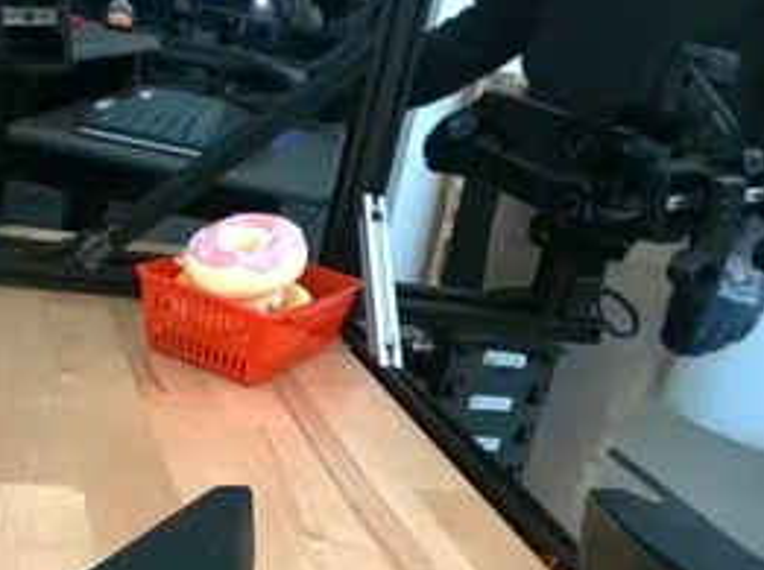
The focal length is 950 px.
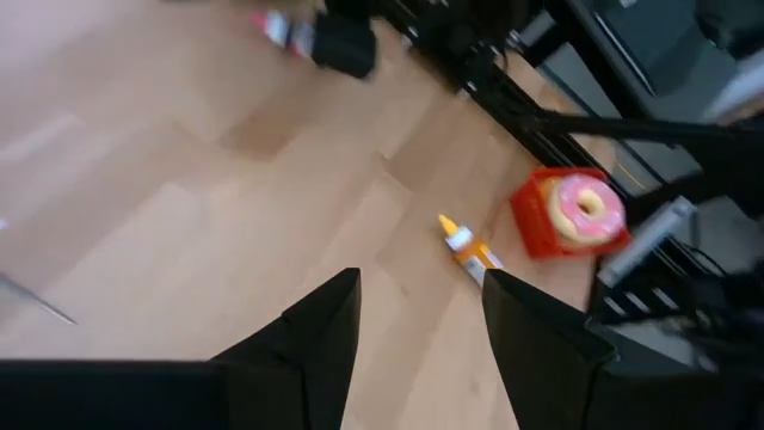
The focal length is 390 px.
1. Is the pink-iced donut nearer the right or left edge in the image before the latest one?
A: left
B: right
A
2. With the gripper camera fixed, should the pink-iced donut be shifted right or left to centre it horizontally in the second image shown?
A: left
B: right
A
